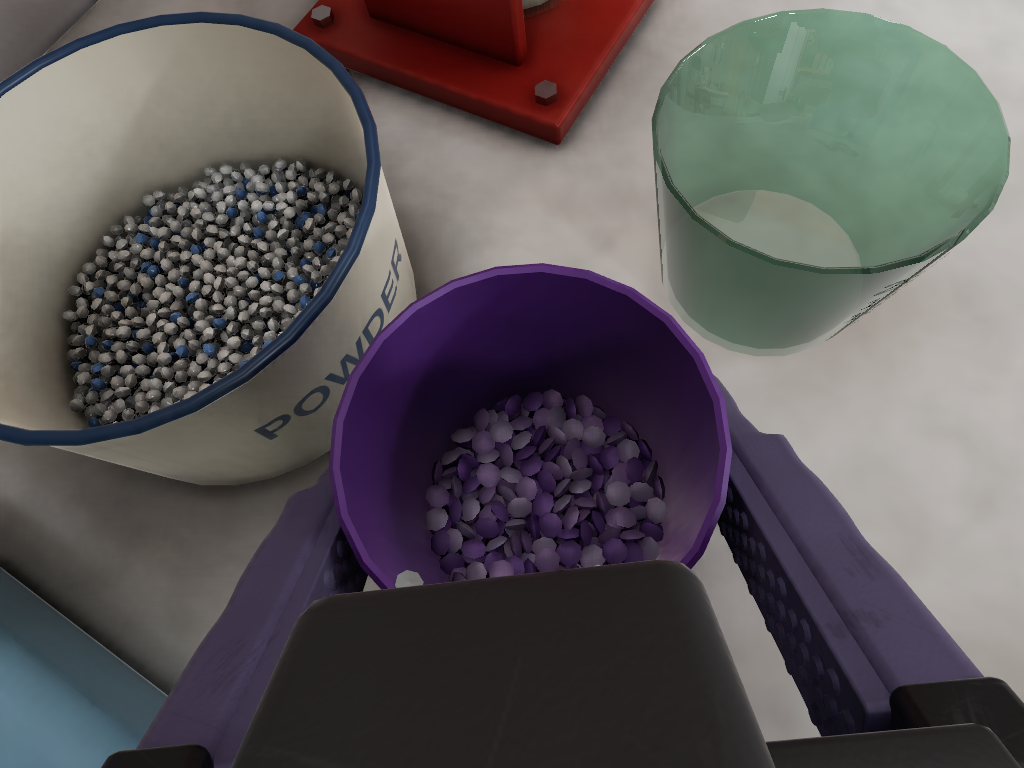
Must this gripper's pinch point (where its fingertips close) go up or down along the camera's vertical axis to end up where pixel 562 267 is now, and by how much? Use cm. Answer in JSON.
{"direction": "up", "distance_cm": 3.3}

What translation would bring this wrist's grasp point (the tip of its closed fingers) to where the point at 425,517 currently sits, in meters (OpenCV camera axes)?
(-0.029, 0.026, 0.004)

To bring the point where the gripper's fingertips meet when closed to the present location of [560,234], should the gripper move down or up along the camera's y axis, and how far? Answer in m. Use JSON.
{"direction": "up", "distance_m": 0.068}

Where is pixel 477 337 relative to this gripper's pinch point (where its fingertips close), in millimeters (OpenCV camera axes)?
(-13, -20, -20)

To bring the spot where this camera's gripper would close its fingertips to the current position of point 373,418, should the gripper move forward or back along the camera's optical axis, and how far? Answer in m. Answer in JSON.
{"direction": "back", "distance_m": 0.035}

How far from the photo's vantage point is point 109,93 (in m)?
0.226

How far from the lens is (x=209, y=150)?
0.257 m

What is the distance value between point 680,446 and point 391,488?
0.214ft

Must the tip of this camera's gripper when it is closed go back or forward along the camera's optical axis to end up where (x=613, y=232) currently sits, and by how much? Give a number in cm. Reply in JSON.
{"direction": "forward", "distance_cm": 8.4}

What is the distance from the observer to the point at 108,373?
0.756 ft

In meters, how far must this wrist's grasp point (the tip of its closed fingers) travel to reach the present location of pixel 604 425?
0.022

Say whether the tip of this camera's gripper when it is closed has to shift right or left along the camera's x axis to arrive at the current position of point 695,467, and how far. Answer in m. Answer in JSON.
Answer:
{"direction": "right", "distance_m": 0.032}

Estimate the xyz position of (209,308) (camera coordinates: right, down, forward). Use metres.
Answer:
(-0.113, -0.028, 0.242)

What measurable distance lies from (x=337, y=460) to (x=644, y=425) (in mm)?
81

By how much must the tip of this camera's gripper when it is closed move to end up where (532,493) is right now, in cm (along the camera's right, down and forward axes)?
(0.0, 1.9, 0.2)

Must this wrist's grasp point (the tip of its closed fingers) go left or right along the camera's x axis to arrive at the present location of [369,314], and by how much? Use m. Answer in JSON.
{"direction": "left", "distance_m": 0.048}

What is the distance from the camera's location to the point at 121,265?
0.248m

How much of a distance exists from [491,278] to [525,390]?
5.7 centimetres

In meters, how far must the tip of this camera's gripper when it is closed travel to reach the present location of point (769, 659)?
0.103

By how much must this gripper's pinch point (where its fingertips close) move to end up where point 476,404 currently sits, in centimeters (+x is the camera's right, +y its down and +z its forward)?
(-1.5, -0.4, 0.9)
